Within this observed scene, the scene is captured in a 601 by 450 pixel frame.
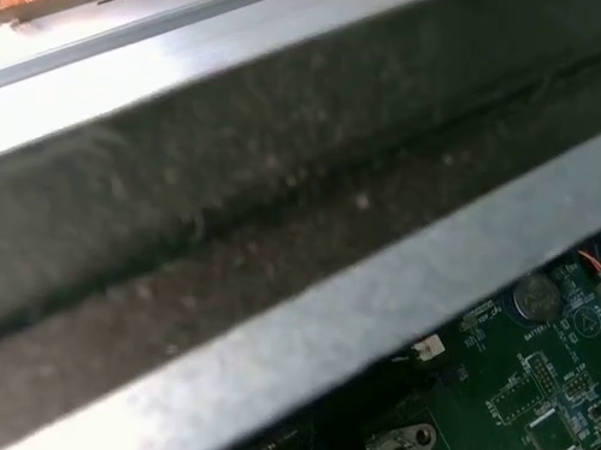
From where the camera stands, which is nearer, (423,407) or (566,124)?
(566,124)

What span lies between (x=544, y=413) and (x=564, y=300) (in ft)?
0.152

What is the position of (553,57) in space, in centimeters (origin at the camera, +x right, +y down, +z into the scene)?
(1.7, -1.1, 3.1)

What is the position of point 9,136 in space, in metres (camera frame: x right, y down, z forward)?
(-0.120, -0.036, 0.197)

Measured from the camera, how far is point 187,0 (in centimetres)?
22.6

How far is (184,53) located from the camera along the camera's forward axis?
219 millimetres

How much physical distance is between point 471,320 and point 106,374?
0.590 ft

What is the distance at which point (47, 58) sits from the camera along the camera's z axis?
0.683 feet

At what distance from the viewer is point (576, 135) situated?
31 millimetres

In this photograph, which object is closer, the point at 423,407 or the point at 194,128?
the point at 194,128

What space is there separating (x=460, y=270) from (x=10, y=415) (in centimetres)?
2.5

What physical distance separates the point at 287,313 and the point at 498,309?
18.1 centimetres

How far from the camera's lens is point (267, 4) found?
0.761 feet

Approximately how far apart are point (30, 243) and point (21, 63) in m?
0.222

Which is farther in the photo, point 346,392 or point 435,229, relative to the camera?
point 346,392

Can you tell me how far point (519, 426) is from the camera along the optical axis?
0.573 ft

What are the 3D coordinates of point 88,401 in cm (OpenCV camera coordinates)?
(-1.0, 0.9, 2.3)

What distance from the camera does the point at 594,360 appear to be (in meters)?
0.187

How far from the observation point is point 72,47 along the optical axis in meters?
0.211

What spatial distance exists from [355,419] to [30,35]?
0.209m

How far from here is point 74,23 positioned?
0.703ft
